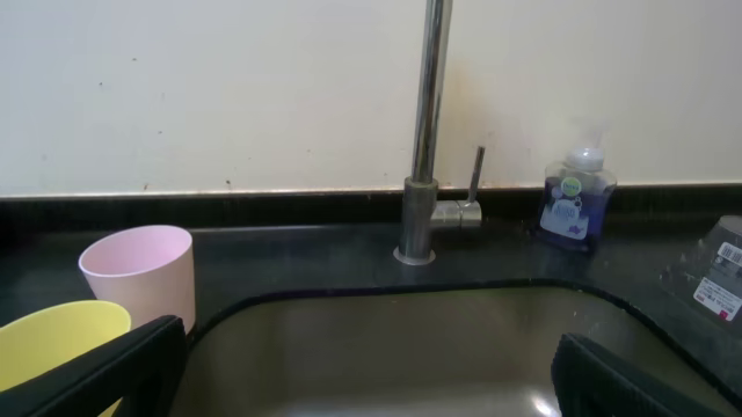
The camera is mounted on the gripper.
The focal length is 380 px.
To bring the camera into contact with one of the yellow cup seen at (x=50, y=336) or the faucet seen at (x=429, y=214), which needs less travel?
the yellow cup

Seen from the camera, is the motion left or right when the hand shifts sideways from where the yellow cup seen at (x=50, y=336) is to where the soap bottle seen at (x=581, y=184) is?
right

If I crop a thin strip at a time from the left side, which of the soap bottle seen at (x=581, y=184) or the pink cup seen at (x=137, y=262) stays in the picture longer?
the soap bottle

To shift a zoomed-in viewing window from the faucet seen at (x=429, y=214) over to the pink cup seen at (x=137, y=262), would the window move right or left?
left

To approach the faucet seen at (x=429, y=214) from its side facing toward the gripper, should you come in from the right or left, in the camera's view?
left

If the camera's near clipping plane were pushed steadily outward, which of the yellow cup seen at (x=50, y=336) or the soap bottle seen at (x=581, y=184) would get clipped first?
the yellow cup

